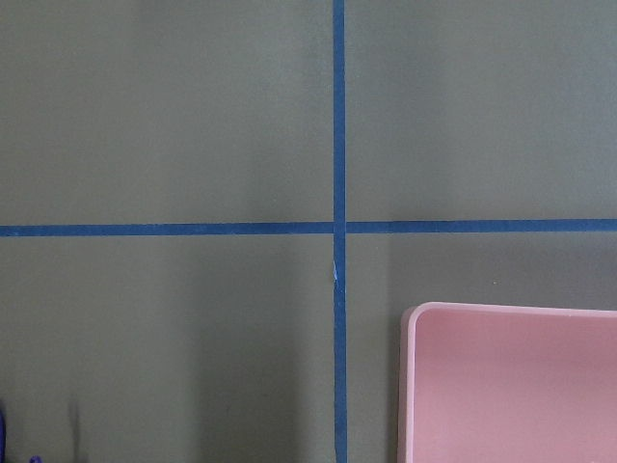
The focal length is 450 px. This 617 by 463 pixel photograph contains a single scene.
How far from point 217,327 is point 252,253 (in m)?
0.070

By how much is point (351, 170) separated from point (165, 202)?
0.544ft

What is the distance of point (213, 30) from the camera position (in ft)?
1.329

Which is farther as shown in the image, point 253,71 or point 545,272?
point 253,71

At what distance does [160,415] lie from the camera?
1.233 ft

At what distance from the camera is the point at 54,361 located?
1.267ft

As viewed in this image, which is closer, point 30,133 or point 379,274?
point 379,274

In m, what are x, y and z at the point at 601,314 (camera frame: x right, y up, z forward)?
(0.173, -0.050, 0.264)

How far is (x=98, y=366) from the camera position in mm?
383

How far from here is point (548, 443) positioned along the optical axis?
0.348m

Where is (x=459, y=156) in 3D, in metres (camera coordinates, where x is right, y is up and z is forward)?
(0.127, 0.062, 0.380)

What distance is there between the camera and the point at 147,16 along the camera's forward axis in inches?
16.16

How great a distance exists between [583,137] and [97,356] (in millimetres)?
454

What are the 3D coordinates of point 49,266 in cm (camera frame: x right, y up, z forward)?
(-23.1, -3.2, 39.5)

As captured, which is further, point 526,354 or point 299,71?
point 299,71

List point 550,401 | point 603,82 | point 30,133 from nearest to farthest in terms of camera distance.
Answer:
point 550,401, point 603,82, point 30,133

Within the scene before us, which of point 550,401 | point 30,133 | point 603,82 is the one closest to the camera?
point 550,401

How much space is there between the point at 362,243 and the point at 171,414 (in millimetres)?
217

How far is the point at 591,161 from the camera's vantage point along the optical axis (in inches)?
14.65

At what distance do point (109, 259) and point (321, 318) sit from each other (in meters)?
0.193

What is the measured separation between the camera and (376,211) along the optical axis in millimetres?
380

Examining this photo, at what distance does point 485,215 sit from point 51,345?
1.277 feet

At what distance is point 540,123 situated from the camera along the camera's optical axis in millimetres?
378
